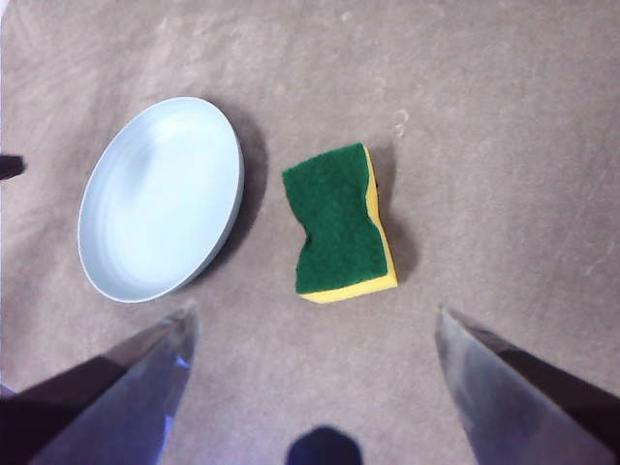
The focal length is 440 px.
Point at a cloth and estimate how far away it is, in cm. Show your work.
Location: (339, 225)
Endpoints: (318, 155), (349, 297)
Span in pixels = √((349 - 318)² + (297 - 155)²) = 145 px
Real span ≈ 10.4 cm
Distance from the camera = focal length × real span / span in pixels = 440 × 10.4 / 145 = 31.6 cm
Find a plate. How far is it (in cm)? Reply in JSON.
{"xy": [159, 199], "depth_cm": 42.8}
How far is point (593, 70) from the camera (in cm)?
27.7
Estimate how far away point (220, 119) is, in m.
0.40
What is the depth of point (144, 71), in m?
0.51
